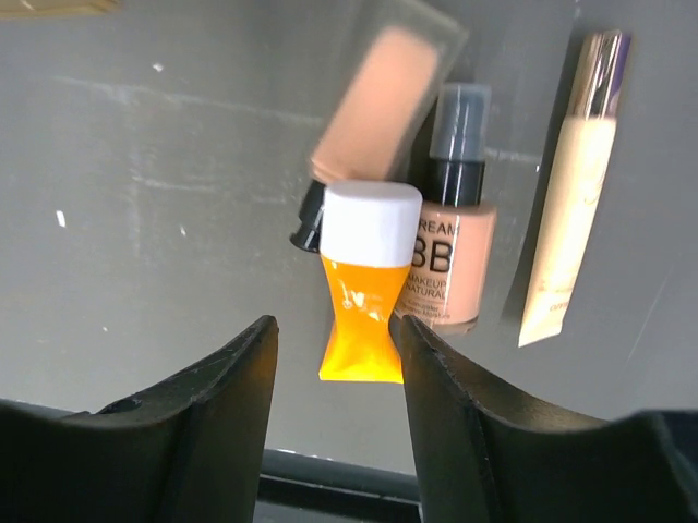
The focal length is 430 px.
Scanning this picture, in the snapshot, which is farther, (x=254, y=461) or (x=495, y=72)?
(x=495, y=72)

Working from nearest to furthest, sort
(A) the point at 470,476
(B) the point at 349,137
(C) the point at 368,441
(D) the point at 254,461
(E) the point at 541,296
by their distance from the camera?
1. (A) the point at 470,476
2. (D) the point at 254,461
3. (B) the point at 349,137
4. (E) the point at 541,296
5. (C) the point at 368,441

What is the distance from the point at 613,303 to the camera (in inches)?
7.79

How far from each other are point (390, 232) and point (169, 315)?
135mm

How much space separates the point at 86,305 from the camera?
0.733 ft

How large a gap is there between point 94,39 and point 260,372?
6.40 inches

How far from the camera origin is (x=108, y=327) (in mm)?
227

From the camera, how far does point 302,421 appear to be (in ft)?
0.778

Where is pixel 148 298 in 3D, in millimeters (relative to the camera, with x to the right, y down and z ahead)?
(-103, 17, 219)

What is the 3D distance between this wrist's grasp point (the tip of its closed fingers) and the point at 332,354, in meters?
0.038

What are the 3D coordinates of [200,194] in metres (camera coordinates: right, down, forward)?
(-0.069, -0.033, 0.197)

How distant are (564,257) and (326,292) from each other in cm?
10.7

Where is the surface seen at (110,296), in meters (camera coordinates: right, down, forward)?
(-0.124, 0.017, 0.220)

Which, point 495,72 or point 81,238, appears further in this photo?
point 81,238

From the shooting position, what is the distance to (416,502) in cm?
25.2

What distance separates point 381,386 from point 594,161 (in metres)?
0.144

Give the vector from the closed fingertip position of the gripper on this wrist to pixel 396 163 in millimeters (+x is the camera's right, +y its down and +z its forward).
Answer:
(22, -58, 11)

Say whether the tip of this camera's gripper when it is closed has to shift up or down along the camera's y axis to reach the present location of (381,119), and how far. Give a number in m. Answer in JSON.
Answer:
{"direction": "up", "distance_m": 0.072}

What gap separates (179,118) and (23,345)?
0.162 m

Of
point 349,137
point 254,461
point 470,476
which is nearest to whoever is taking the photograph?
point 470,476

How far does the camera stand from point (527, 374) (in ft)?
0.705

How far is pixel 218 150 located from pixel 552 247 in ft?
0.497

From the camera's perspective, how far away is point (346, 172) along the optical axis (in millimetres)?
159

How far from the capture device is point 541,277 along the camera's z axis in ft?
0.614

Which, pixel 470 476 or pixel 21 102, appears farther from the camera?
pixel 21 102

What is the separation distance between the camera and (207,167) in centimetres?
19.3

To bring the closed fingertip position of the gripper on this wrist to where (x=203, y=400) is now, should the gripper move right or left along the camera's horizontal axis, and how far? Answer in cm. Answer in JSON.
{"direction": "left", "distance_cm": 2.3}
